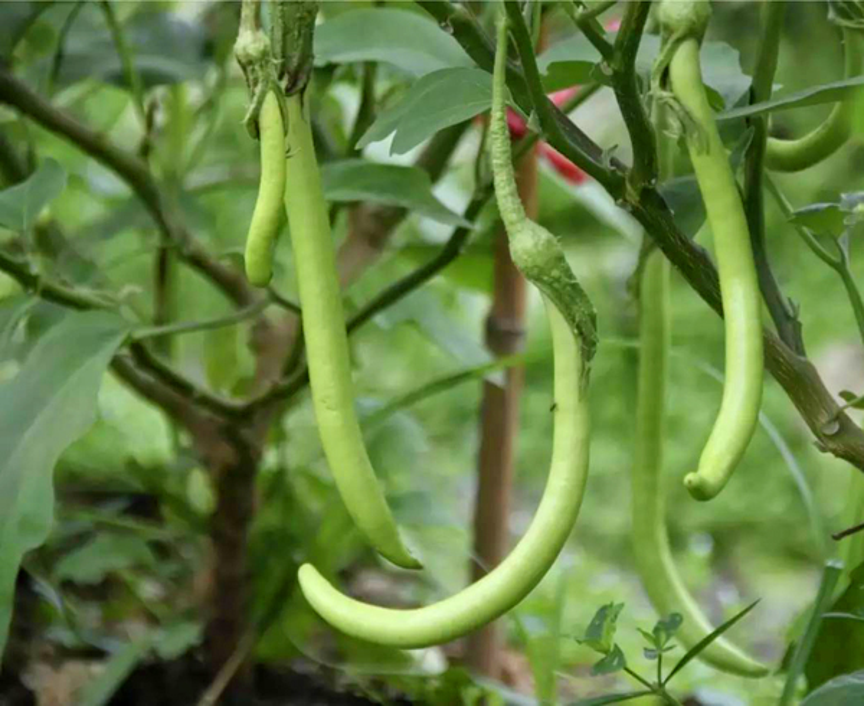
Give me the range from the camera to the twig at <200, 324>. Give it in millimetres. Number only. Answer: 840
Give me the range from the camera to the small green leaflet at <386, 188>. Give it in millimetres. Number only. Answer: 798
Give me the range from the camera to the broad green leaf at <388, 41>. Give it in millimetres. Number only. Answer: 783
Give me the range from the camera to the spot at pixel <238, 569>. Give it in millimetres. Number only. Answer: 1045
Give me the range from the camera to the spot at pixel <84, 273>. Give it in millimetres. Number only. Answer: 1013
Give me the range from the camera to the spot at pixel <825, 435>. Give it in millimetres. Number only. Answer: 671
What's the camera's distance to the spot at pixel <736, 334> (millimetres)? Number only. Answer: 572
